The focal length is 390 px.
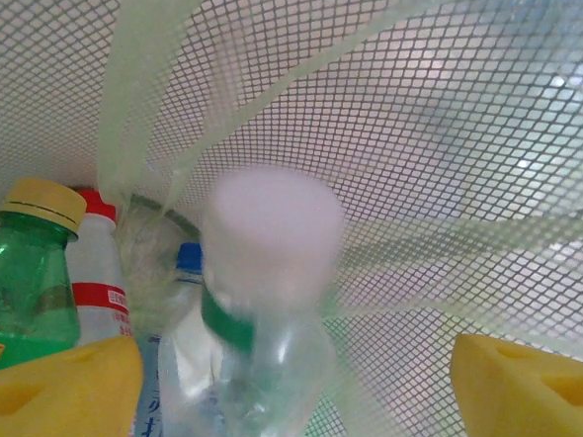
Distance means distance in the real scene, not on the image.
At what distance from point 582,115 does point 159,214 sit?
22.8 centimetres

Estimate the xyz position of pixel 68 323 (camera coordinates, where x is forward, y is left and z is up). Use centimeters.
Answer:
(15.3, 8.9, -4.2)

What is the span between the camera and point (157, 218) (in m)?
0.257

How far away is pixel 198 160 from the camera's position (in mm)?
182

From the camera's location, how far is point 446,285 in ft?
0.518

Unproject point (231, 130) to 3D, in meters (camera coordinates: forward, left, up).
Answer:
(0.154, 0.024, 0.035)

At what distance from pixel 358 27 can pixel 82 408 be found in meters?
0.105

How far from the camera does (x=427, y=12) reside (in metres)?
0.092

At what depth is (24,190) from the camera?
156mm

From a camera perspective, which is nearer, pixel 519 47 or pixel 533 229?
pixel 519 47

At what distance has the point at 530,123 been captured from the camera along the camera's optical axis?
4.24 inches

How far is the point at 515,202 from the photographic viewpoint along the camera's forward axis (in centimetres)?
12.5

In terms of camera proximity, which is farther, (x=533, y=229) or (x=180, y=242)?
(x=180, y=242)

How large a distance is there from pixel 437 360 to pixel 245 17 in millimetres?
158

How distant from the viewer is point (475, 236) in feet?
0.461

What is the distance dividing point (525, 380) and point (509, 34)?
0.077m
